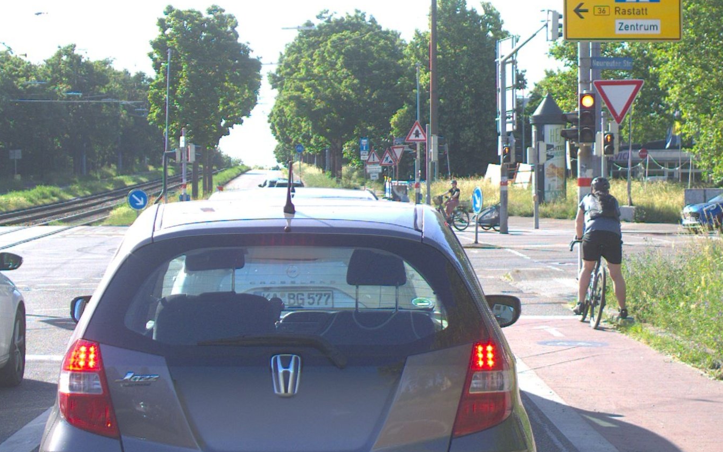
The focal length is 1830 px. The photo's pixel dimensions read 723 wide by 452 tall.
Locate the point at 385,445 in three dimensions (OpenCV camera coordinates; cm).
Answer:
(8, 67, 563)

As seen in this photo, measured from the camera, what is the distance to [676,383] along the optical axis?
1515cm

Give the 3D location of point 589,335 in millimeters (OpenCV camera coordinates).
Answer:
(2452, 1175, 19740)

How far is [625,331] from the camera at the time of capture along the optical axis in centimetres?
2055

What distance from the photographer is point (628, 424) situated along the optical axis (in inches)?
494

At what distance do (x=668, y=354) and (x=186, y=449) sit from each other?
12.5m

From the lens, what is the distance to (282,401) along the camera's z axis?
18.8 ft

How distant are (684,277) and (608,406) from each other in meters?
6.08

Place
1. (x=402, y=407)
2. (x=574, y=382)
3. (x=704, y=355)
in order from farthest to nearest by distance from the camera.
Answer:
1. (x=704, y=355)
2. (x=574, y=382)
3. (x=402, y=407)

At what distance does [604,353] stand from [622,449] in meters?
6.53

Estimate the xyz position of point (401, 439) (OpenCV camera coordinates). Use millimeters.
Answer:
(125, 665, 5741)

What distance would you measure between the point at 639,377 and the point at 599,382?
0.56 m

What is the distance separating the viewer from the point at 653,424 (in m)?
12.5

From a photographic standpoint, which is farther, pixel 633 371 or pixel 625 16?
pixel 625 16

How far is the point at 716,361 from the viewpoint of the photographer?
16.6 m

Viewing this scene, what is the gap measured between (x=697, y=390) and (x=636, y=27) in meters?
16.0

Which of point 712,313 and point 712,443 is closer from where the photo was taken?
point 712,443

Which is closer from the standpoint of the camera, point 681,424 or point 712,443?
point 712,443

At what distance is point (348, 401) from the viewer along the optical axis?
227 inches

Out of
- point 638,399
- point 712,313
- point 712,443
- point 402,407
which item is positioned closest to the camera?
point 402,407

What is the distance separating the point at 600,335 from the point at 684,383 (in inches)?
180

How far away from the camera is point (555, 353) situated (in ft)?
58.2

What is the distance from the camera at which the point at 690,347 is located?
17.5 metres
